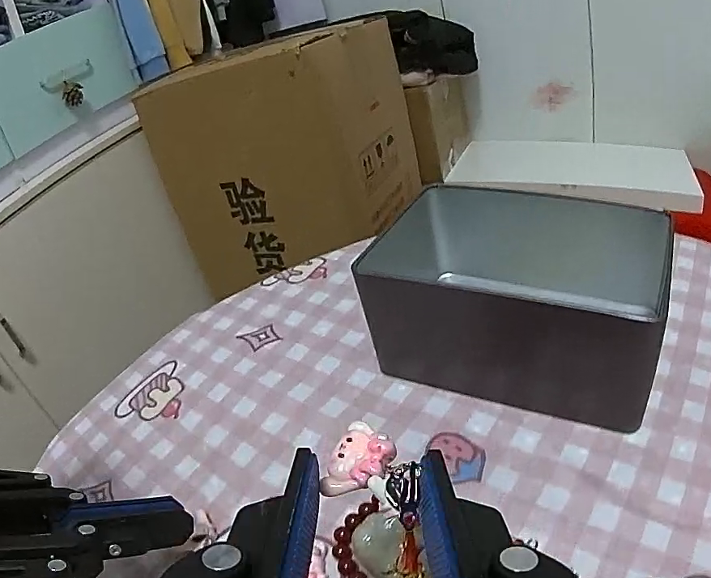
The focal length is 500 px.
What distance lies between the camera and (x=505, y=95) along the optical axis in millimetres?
1294

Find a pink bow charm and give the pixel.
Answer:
[359,457]

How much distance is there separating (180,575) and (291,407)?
0.652 ft

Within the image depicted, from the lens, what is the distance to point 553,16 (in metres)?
1.098

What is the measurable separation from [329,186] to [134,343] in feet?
1.767

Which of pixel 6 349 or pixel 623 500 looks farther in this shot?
pixel 6 349

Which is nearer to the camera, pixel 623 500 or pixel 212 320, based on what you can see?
pixel 623 500

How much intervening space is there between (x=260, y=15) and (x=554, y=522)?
140.8 cm

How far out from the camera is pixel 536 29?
3.743ft

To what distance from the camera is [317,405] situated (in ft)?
0.854

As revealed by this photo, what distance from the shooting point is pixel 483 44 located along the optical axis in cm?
122.6

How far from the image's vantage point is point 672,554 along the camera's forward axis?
0.146 meters

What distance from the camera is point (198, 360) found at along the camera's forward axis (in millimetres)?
315

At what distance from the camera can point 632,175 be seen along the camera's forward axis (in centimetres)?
104.8

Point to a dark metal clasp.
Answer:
[404, 490]

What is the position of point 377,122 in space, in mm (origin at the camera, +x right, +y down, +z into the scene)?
(41, -316, 913)

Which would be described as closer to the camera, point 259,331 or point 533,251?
point 533,251

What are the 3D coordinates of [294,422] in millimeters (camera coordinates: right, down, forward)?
(-32, 69, 254)

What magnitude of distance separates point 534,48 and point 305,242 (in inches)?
32.72
